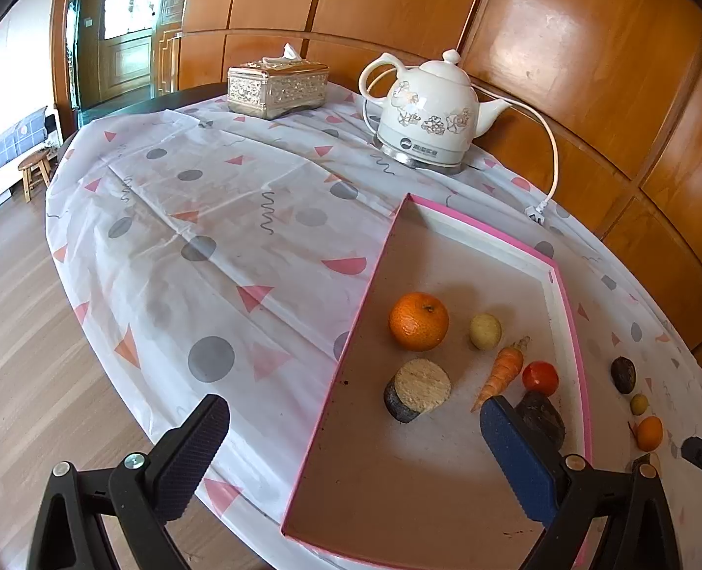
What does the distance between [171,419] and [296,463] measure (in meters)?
0.089

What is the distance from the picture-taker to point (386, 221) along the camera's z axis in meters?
0.300

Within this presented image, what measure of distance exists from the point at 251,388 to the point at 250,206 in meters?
0.183

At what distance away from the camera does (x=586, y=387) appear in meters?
0.172

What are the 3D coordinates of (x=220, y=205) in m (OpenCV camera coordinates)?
(-0.127, -0.079, 0.269)

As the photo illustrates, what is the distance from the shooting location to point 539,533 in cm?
11.8

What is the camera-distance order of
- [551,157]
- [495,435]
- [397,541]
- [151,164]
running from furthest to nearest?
1. [551,157]
2. [151,164]
3. [397,541]
4. [495,435]

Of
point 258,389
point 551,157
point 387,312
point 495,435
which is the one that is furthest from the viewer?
point 551,157

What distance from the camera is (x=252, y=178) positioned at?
0.312 metres

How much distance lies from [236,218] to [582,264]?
430 millimetres

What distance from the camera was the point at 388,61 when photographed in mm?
368

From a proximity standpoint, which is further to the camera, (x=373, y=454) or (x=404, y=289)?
(x=404, y=289)

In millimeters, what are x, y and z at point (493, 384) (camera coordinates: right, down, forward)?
(97, 67, 181)

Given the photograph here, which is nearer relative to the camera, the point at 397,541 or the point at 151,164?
the point at 397,541

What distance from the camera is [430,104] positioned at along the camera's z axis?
14.02 inches

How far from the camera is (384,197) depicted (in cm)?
32.9

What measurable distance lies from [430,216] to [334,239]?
10.6 centimetres

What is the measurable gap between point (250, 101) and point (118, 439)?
52.2 cm

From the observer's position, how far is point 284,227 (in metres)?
0.264

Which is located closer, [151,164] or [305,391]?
[305,391]

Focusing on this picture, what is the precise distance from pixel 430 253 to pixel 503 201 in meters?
0.242

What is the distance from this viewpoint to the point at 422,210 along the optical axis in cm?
29.7

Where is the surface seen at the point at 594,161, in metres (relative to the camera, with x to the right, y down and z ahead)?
(0.413, -0.224, 0.359)
